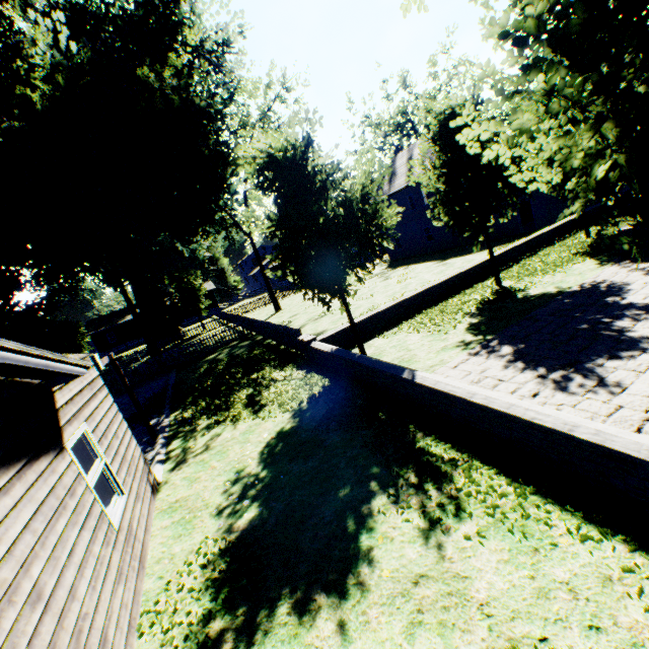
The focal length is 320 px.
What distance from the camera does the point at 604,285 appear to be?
9.80m

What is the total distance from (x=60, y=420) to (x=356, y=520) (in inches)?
187

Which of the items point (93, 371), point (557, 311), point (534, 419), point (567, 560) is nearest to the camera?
point (567, 560)

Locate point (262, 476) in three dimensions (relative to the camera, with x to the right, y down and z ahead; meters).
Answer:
(-1.31, 3.18, 6.80)

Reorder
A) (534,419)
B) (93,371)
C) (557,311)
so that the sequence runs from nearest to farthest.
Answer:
(534,419)
(93,371)
(557,311)

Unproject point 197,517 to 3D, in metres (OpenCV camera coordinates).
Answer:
(-2.46, 3.73, 6.26)

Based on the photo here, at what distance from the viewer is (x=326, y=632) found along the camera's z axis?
142 inches

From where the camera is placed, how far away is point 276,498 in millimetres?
5980

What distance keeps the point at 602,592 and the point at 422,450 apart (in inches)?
113

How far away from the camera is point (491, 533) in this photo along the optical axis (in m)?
3.98

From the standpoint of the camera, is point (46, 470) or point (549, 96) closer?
point (549, 96)

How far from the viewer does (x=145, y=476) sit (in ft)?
24.2

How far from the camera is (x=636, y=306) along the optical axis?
793cm

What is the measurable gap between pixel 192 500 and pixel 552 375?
785 centimetres

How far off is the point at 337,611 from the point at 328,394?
5.73 metres

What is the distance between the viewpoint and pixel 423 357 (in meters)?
9.54

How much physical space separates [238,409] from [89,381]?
481cm

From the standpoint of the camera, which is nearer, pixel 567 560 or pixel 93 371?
pixel 567 560

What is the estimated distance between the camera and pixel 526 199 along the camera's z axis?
902 inches

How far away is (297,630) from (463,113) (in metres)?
5.70

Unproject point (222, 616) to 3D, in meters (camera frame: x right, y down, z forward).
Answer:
(-1.32, 3.77, 4.19)

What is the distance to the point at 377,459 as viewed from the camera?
5996 millimetres
